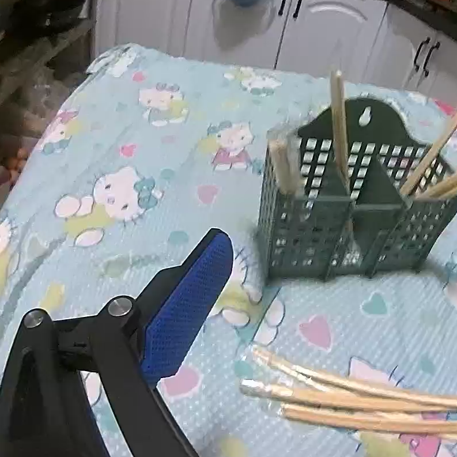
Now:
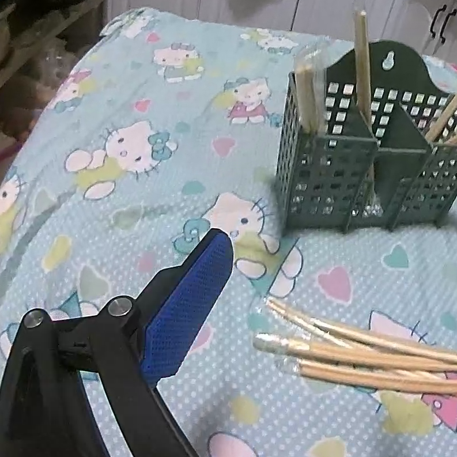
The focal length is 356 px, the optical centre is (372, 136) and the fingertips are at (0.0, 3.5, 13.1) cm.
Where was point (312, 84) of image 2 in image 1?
[286, 156]
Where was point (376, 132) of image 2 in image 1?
[354, 186]
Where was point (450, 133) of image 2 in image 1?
[428, 183]
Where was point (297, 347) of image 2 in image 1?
[280, 392]
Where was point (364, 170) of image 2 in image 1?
[342, 225]
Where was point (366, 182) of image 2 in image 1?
[344, 234]
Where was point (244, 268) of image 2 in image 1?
[229, 317]
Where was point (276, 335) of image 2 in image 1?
[261, 382]
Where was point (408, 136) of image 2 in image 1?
[385, 190]
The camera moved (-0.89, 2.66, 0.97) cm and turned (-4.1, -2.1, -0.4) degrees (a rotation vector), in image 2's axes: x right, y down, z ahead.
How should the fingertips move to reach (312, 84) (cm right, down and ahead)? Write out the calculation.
In image 1: (286, 156)
Lens distortion: small
Corrected for the turn = (286, 156) rotated by (4.1, 2.1, 0.4) degrees = (300, 130)
Disparity in y = 130 - 84 = 46 px
Pixels from centre = 130 - 136 = -6 px
Depth = (focal length · move down - pixels from centre · move ahead) / disparity = (356 · 2.66 - (-6) · 0.97) / 46 = (946.96 - (-5.82)) / 46 = 952.78 / 46 = 20.7 cm
Right of the camera = (x - centre x) · depth / focal length = (312 - 372) · 20.7 / 356 = -3.5 cm
Down from the camera = (y - centre y) · depth / focal length = (84 - 136) · 20.7 / 356 = -3.0 cm
From the fingertips = (right, down, depth) - fingertips = (-3.5, -3.0, 20.7) - (0.0, 3.5, 13.1) = (-3.5, -6.5, 7.6) cm
Between the fingers? no
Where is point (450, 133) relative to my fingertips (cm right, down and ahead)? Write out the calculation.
In image 1: (428, 183)
Lens distortion: small
Corrected for the turn = (428, 183) rotated by (4.1, 2.1, 0.4) degrees = (441, 158)
Disparity in y = 158 - 133 = 25 px
Pixels from centre = 158 - 136 = 22 px
Depth = (focal length · move down - pixels from centre · move ahead) / disparity = (356 · 2.66 - 22 · 0.97) / 25 = (946.96 - 21.34) / 25 = 925.62 / 25 = 37.0 cm
Right of the camera ≈ 8.3 cm
Down from the camera ≈ -0.4 cm
From the fingertips = (right, down, depth) - fingertips = (8.3, -0.4, 37.0) - (0.0, 3.5, 13.1) = (8.3, -3.9, 23.9) cm
Between the fingers? no
